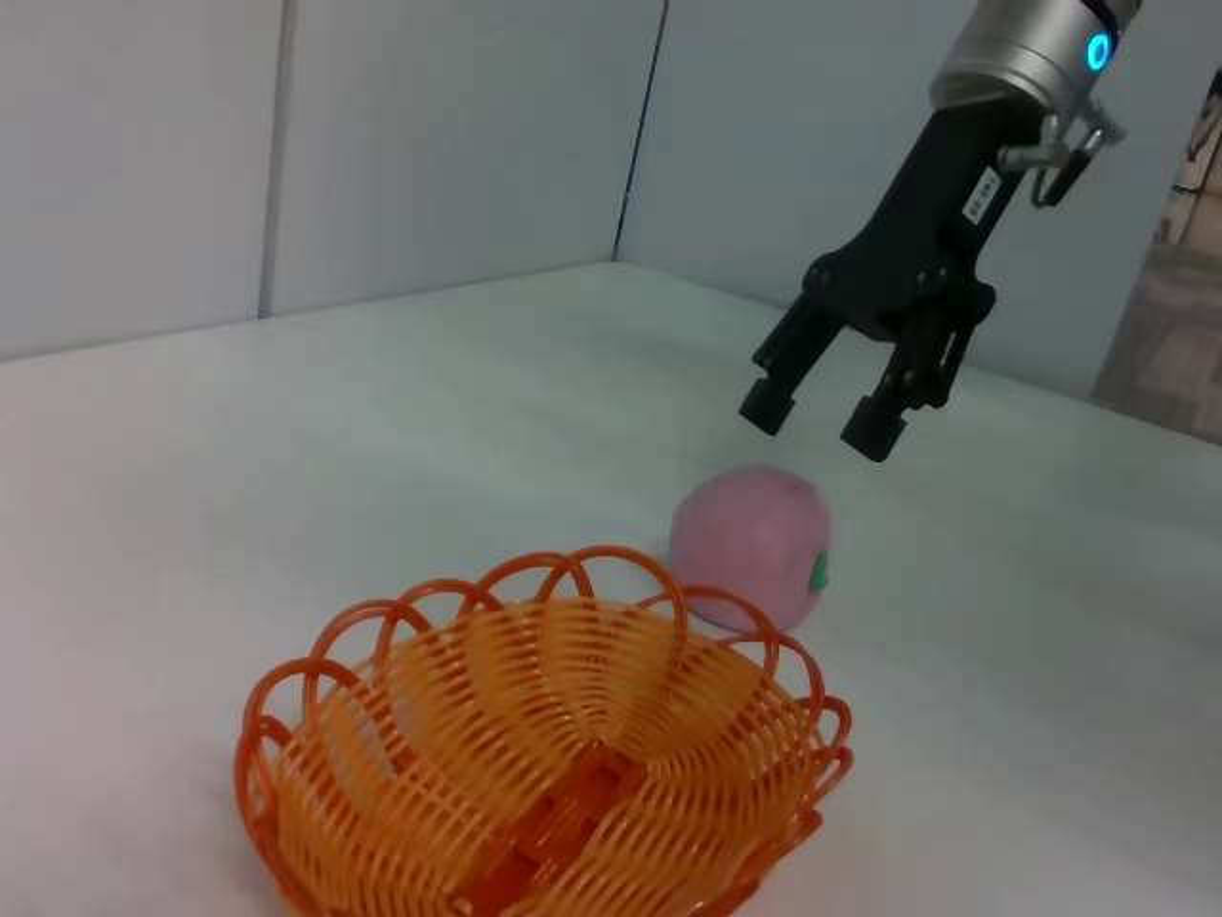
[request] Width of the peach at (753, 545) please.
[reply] It measures about 0.056 m.
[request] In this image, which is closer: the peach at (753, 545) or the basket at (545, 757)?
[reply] The basket is nearer.
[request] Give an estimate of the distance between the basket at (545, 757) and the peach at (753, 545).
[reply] About 0.122 m apart.
